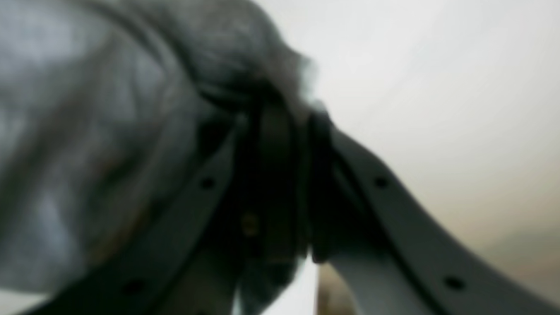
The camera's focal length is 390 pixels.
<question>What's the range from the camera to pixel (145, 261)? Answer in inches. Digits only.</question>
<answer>2.5</answer>
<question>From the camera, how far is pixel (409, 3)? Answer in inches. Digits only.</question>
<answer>13.4</answer>
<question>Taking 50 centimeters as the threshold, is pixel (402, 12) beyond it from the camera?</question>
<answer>no</answer>
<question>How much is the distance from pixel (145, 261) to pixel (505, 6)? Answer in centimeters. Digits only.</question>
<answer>38.9</answer>
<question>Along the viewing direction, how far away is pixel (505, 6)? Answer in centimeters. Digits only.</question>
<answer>33.9</answer>
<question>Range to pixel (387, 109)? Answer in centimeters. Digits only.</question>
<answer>40.6</answer>
